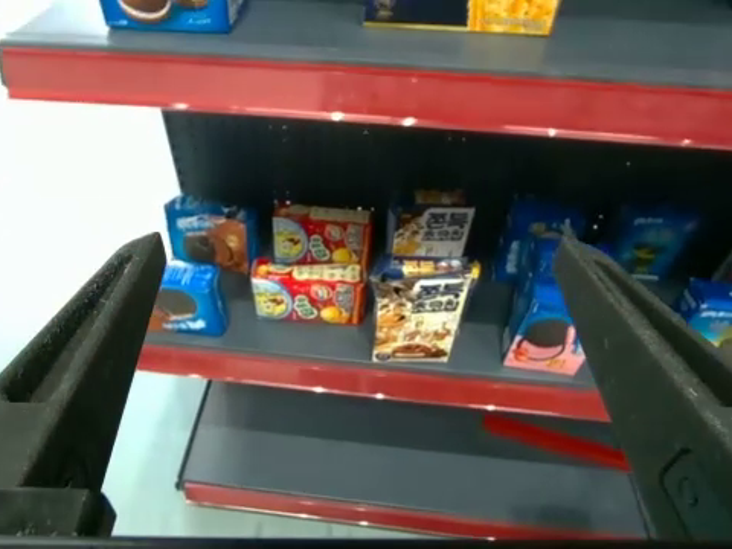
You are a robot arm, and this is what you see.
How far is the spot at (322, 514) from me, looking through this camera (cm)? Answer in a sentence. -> The camera is separated from the spot at (322, 514) by 90.1 centimetres.
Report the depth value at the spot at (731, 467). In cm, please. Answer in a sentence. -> Along the camera's viewing axis, the spot at (731, 467) is 7.5 centimetres out.
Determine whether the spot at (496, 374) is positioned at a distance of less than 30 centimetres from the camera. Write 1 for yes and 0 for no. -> 0
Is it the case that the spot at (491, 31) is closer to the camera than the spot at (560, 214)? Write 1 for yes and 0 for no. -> 1
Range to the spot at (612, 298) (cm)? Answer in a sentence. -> From the viewpoint of this photo, the spot at (612, 298) is 10.7 centimetres away.
